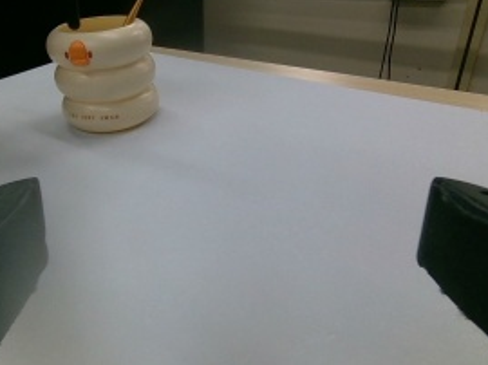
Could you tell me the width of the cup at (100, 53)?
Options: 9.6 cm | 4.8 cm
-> 9.6 cm
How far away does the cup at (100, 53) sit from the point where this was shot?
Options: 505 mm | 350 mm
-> 350 mm
